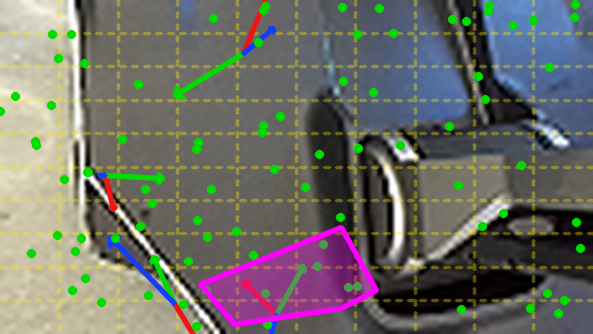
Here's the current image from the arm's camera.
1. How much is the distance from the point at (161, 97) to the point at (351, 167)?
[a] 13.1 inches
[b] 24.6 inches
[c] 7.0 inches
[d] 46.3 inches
c
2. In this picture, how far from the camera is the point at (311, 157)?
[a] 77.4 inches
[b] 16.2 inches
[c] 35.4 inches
b
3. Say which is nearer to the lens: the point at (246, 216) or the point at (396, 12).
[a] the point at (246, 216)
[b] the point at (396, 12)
a
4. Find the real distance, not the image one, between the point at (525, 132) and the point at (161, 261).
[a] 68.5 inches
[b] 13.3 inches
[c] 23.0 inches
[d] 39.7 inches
b
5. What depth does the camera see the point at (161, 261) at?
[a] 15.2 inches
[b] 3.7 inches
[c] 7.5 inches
a
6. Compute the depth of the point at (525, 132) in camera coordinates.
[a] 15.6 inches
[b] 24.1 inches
a
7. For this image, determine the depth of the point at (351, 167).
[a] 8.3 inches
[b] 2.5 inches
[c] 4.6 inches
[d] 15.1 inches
d
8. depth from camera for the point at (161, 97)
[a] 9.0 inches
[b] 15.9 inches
b
